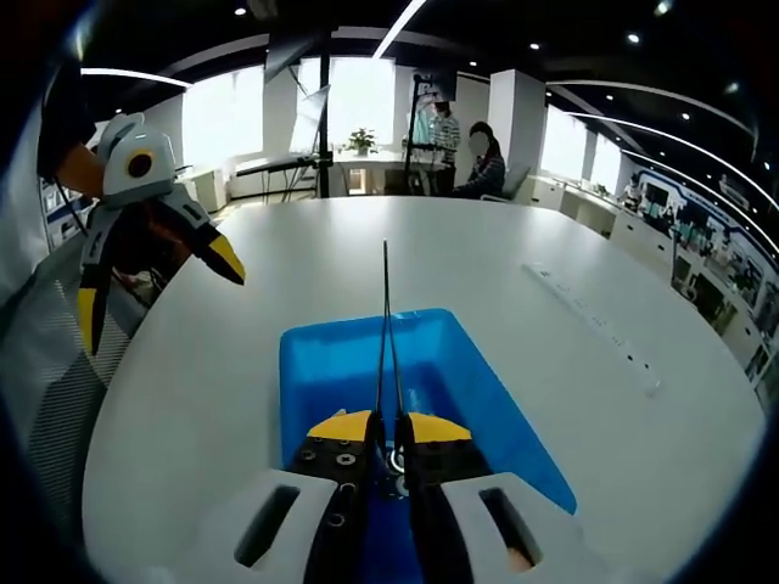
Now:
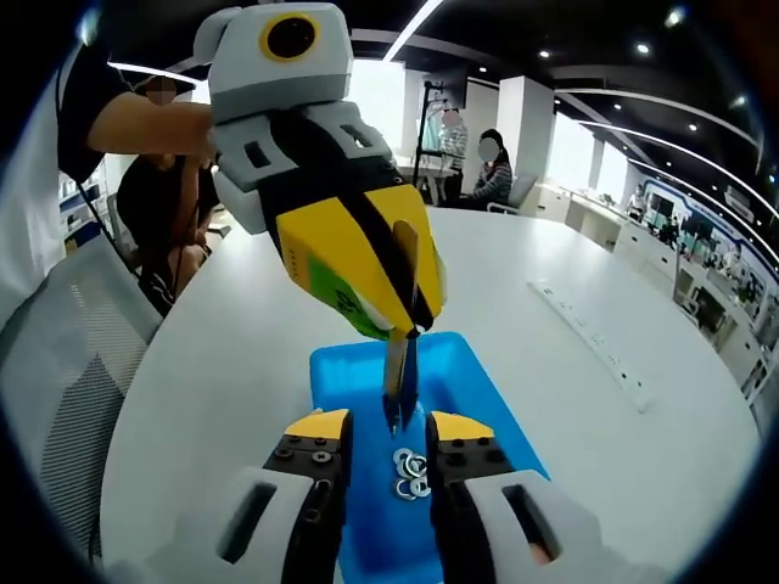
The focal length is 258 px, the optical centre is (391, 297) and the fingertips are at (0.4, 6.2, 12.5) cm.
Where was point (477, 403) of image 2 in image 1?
[472, 386]
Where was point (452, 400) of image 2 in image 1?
[444, 384]
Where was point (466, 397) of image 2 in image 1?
[460, 380]
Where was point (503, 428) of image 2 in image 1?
[500, 413]
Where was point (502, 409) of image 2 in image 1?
[500, 392]
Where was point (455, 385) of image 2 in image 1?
[447, 366]
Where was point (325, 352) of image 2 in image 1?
[298, 332]
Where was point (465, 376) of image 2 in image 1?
[457, 357]
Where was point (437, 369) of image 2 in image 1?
[426, 349]
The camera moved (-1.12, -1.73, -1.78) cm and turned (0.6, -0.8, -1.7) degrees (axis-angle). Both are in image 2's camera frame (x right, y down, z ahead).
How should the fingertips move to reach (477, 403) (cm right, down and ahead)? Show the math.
Match in image 1: (472, 386)
Lens distortion: too large to triangulate
Depth ≈ 17.4 cm
Right of the camera ≈ 6.4 cm
Down from the camera ≈ 7.9 cm
Offset = (right, down, depth) − fingertips = (6.4, 7.9, 17.4) − (0.4, 6.2, 12.5) = (6.0, 1.7, 4.9) cm
Between the fingers? no
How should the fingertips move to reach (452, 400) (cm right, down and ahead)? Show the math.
Match in image 1: (444, 384)
Lens distortion: too large to triangulate
Depth ≈ 20.3 cm
Right of the camera ≈ 5.1 cm
Down from the camera ≈ 8.8 cm
Offset = (right, down, depth) − fingertips = (5.1, 8.8, 20.3) − (0.4, 6.2, 12.5) = (4.7, 2.6, 7.8) cm
Between the fingers? no
